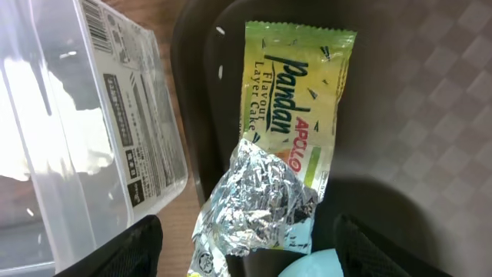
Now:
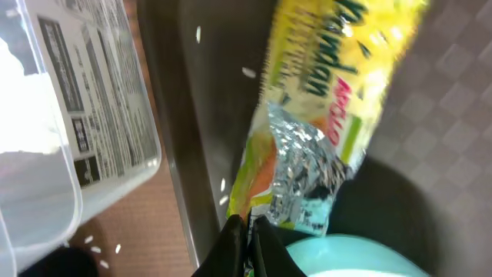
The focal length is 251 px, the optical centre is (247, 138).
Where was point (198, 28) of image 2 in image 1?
[220, 66]
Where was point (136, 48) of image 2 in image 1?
[167, 84]
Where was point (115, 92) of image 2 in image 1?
[153, 125]
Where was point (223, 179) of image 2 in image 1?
hidden
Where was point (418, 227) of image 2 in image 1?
[419, 241]
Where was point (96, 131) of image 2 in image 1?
[141, 160]
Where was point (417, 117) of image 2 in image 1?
[415, 142]
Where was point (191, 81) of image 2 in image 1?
[213, 111]
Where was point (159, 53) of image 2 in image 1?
[187, 87]
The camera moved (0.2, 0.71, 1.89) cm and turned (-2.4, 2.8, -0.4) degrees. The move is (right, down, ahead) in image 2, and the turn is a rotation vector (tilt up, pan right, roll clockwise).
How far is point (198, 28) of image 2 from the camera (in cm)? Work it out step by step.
In image 1: (220, 66)
Lens distortion: small
Without the rotation = (220, 66) rotated by (2.4, -2.8, 0.4) degrees = (208, 54)
Shift in y = 54 - 28 = 26 px
Pixels from centre = 54 - 138 = -84 px
Depth = (focal length · move down - pixels from centre · move ahead) / shift = (251 · 0.71 - (-84) · 1.89) / 26 = (178.21 - (-158.76)) / 26 = 336.97 / 26 = 13.0 cm
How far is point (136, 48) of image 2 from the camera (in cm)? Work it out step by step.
In image 1: (167, 84)
Lens distortion: small
Without the rotation = (167, 84) rotated by (2.4, -2.8, 0.4) degrees = (153, 71)
Shift in y = 71 - 48 = 23 px
Pixels from centre = 71 - 138 = -67 px
Depth = (focal length · move down - pixels from centre · move ahead) / shift = (251 · 0.71 - (-67) · 1.89) / 23 = (178.21 - (-126.63)) / 23 = 304.84 / 23 = 13.3 cm
